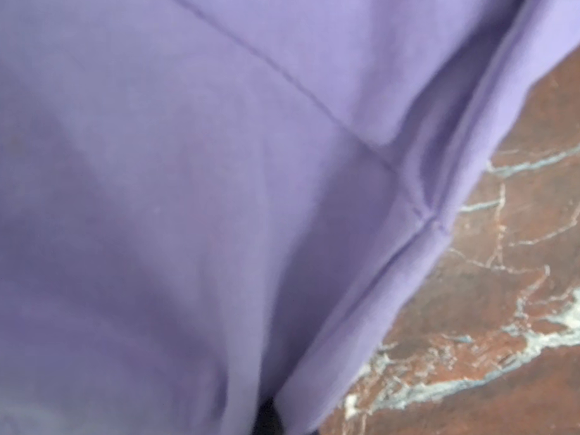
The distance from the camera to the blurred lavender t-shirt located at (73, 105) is 63 mm.
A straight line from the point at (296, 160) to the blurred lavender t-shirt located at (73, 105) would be 36 mm long.
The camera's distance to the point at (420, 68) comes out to 69 mm.
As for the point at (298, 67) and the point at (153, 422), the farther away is the point at (153, 422).
